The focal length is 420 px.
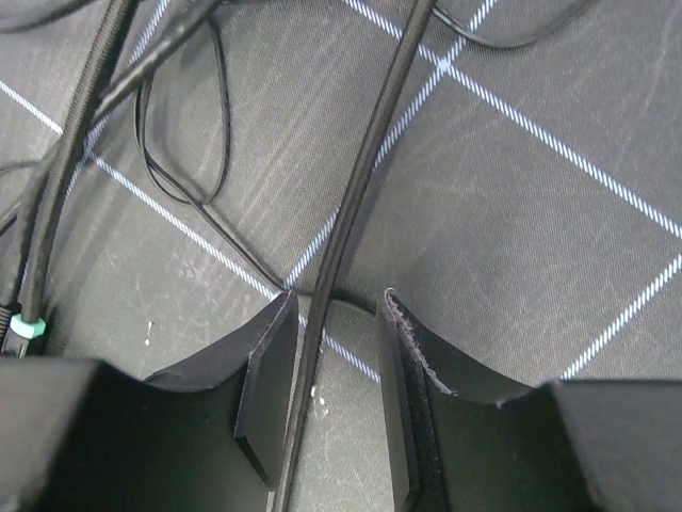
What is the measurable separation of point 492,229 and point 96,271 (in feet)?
0.552

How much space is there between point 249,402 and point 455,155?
4.38 inches

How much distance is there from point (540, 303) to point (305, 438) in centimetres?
11.0

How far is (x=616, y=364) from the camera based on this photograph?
0.148 metres

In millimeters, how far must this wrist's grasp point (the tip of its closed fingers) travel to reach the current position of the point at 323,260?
21

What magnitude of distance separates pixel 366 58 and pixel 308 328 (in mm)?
104

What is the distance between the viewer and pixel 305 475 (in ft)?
0.590

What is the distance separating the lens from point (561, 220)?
5.71 inches

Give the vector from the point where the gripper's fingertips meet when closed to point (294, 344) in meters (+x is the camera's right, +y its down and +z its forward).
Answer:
(-0.014, 0.013, -0.004)

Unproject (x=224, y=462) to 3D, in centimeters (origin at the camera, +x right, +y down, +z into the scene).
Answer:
(-1.8, 3.2, 6.4)

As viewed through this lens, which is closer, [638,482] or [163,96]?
[638,482]

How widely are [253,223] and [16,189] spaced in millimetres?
115

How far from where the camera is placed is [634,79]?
0.441 ft

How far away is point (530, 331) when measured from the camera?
152mm

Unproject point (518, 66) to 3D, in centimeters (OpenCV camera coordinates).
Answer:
(6.0, -6.4, 14.1)

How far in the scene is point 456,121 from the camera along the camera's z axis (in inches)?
5.78

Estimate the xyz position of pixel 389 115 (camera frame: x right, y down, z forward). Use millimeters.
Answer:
(17, -50, 150)

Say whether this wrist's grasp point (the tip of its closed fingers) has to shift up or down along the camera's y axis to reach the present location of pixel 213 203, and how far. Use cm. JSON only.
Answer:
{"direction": "up", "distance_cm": 3.9}

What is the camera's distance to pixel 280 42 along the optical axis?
155 mm

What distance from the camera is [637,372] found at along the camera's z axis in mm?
147

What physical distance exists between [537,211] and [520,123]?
0.031 m

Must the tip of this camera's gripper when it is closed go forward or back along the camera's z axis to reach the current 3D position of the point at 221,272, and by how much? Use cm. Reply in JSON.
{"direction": "forward", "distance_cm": 2.4}

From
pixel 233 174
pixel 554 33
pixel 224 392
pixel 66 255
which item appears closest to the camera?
pixel 224 392

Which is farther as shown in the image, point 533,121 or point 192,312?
point 192,312

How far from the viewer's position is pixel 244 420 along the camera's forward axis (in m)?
0.074

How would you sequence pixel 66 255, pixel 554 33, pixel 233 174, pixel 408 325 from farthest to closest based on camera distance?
pixel 66 255 > pixel 233 174 > pixel 554 33 > pixel 408 325

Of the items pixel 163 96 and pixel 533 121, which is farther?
pixel 163 96
